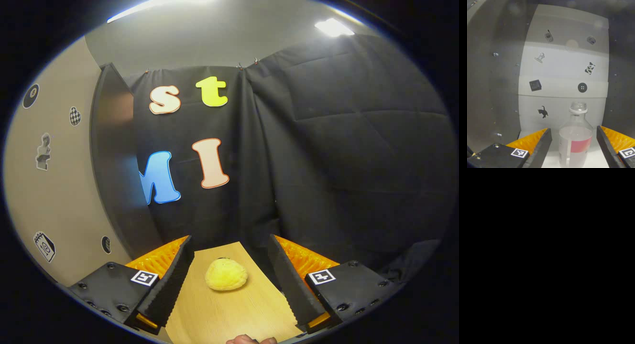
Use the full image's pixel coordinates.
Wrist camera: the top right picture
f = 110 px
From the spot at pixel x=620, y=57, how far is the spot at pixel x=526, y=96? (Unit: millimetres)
approx 388 millimetres
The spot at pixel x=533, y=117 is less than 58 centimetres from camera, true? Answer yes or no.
Yes.
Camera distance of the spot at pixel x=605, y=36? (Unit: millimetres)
I'd say 377 millimetres.
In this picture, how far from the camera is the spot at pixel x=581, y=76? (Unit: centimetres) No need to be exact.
39 centimetres from the camera.
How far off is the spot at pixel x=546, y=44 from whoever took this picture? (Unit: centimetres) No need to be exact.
The depth is 36 centimetres.
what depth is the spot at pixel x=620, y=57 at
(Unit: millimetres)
313 millimetres, roughly.
